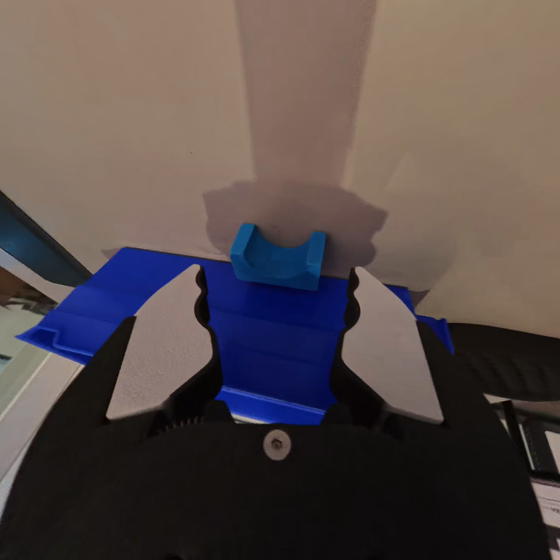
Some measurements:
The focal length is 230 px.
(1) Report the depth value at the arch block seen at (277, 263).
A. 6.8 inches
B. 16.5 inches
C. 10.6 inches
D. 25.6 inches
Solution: A.
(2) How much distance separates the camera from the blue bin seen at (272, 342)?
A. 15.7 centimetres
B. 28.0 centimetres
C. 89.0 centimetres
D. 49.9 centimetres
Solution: A.
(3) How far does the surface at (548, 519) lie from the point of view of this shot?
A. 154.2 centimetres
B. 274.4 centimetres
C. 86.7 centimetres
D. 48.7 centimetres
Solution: D.
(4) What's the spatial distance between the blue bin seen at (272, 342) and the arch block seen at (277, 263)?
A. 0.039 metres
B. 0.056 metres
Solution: B.
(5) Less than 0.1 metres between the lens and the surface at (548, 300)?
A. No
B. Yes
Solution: A.
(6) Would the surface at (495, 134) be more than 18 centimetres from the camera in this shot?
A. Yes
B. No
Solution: B.
